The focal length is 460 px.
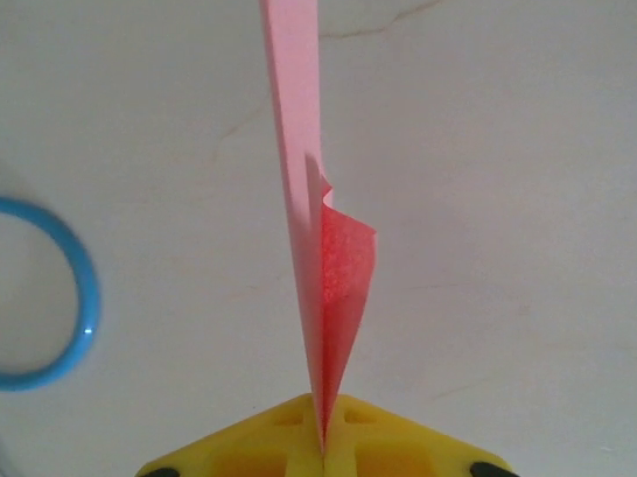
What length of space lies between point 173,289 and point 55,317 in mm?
71

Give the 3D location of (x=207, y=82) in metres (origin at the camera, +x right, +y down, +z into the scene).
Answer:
(-0.053, -0.074, 0.219)

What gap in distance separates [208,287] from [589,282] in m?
0.17

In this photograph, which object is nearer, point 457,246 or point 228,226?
point 457,246

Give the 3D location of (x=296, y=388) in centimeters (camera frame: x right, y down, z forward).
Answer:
(-1.0, 7.0, 21.2)

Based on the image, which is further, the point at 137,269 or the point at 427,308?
the point at 137,269

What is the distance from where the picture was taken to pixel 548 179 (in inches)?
7.32

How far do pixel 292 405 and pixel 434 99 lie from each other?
0.503ft

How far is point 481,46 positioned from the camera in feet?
0.63

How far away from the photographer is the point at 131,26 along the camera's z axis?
0.747ft

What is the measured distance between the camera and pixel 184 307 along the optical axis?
22.4cm

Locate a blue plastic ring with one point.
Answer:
[25,295]

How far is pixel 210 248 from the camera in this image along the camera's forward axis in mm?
220

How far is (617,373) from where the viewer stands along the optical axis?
0.595ft

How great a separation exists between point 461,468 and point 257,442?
1.19 inches

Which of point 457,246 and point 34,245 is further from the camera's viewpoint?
point 34,245

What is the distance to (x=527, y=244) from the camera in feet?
0.62

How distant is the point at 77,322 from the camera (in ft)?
0.76
